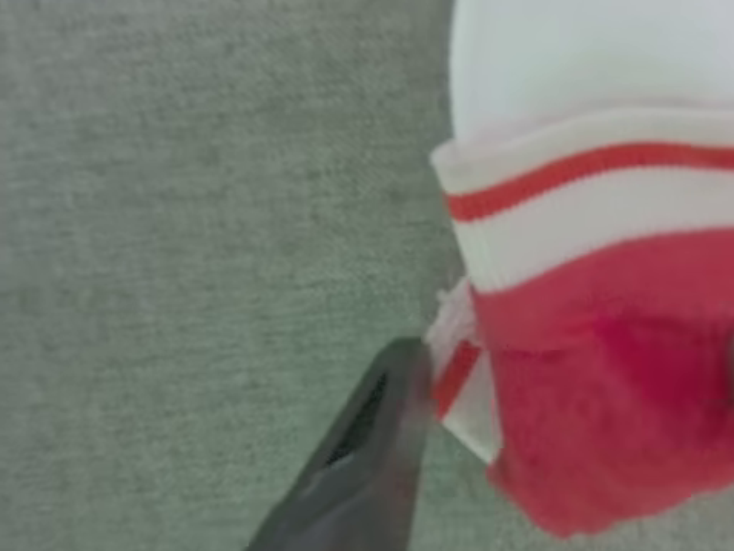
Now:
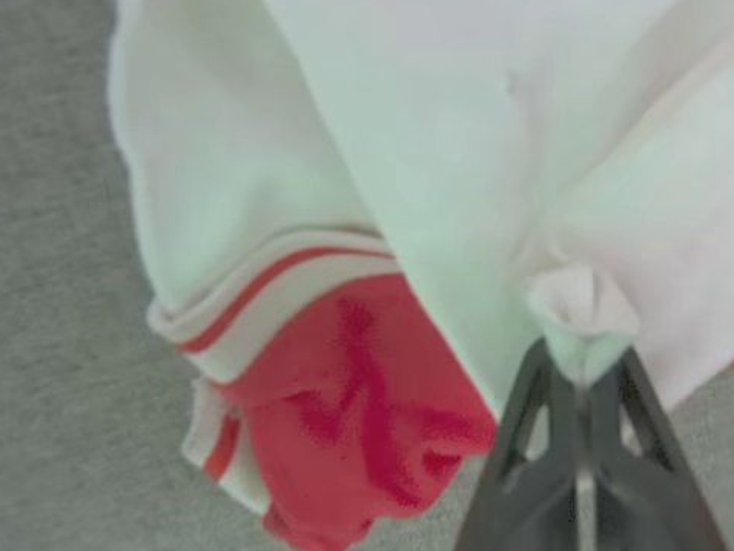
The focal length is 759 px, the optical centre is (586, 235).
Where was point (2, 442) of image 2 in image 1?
hidden
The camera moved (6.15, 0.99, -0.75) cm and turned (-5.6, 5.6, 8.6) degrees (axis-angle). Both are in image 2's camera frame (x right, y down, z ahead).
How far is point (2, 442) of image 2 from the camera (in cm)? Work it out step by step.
Match in image 1: hidden, so can't triangulate
Depth by eye ≈ 14.5 cm
